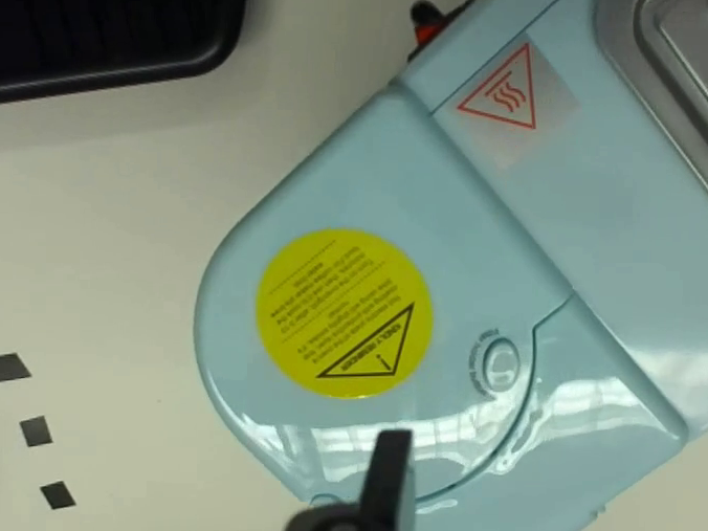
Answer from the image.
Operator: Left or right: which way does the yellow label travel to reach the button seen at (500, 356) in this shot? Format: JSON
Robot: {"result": "right"}
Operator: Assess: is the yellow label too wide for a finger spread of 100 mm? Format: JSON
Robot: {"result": false}
